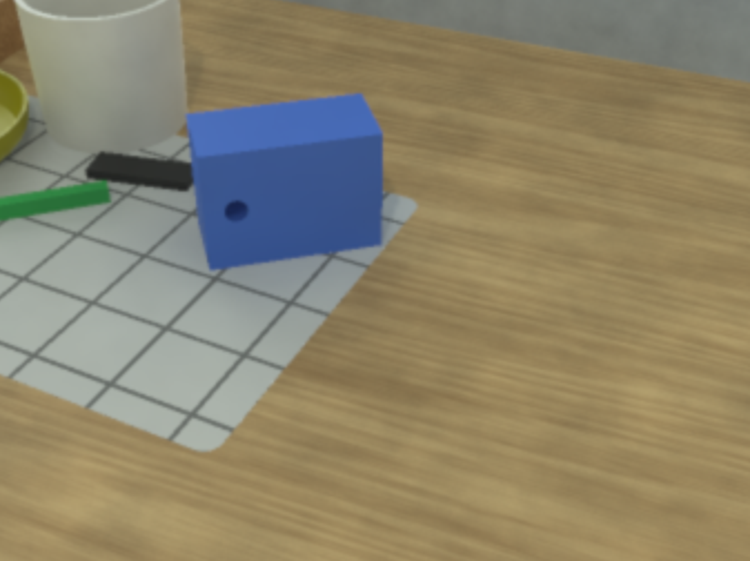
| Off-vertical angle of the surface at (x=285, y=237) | 0° |
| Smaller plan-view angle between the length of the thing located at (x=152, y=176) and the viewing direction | 78° |
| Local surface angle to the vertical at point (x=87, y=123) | 2° |
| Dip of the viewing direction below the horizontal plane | 38° |
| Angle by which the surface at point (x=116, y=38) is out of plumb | 1° |
